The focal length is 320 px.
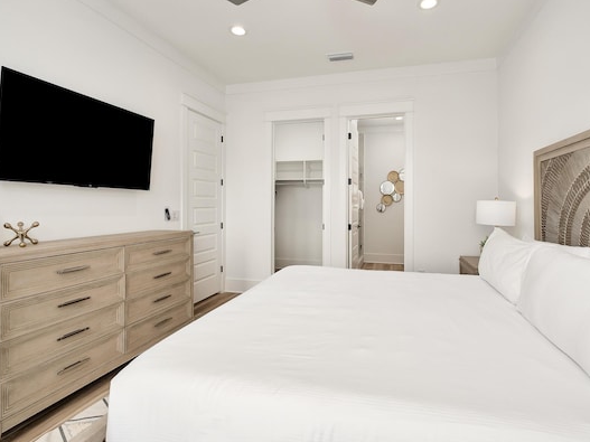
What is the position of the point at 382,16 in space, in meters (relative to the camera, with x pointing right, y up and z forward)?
(0.76, 1.78, 2.72)

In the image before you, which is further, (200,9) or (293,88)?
(293,88)

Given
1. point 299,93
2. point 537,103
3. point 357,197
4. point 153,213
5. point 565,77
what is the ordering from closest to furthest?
point 565,77 → point 537,103 → point 153,213 → point 299,93 → point 357,197

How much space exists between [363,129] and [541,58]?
12.7ft

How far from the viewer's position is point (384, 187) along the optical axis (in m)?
6.17

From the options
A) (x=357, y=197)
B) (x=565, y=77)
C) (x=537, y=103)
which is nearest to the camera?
(x=565, y=77)

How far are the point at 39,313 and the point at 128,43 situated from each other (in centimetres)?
235

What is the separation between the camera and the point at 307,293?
189cm

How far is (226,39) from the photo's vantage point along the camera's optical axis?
3.24 m

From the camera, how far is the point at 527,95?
2.60 meters

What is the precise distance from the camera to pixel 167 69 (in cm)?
339

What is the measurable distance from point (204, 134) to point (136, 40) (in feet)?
4.01

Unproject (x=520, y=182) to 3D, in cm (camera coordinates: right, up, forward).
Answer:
(207, 35, 281)

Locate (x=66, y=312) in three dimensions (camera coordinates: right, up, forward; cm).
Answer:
(-135, -54, 201)

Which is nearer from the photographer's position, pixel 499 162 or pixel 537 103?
pixel 537 103

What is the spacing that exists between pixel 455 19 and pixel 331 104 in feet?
5.38

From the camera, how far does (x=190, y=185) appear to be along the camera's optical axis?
12.5 feet

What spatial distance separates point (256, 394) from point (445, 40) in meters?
3.53

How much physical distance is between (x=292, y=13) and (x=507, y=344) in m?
2.86

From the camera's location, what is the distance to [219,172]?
14.4ft

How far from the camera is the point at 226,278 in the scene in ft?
15.0

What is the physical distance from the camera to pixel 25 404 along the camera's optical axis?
5.94 feet

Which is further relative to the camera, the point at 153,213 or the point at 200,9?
the point at 153,213
